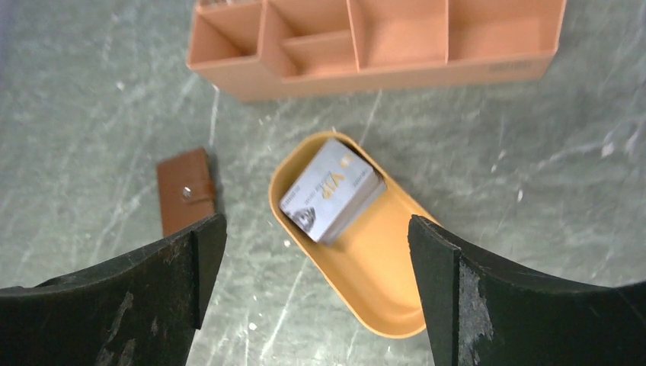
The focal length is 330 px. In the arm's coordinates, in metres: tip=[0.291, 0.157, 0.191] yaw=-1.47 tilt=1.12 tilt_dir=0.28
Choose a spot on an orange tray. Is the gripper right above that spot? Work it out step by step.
Orange tray: pixel (364, 264)
Spot straight below the gripper: (387, 239)
Gap right in the picture: about -0.024 m
Gap up in the picture: about -0.024 m
Picture right, in the arm's axes = (cos(yaw), sin(yaw)) = (cos(-1.47), sin(-1.47)) = (0.101, -0.995)
Picture up, in the arm's axes = (-sin(yaw), cos(yaw)) = (0.995, 0.101)
Move = gap right * picture right + gap up * picture up = -0.024 * (0.101, -0.995) + (-0.024) * (0.995, 0.101) = (-0.026, 0.021) m
Target = tip + move = (0.291, 0.157) + (-0.026, 0.021) = (0.265, 0.178) m
Distance to move = sqrt((-0.026)^2 + 0.021^2) = 0.033 m
Lined up (within 0.02 m)? 0.033 >= 0.02, so no
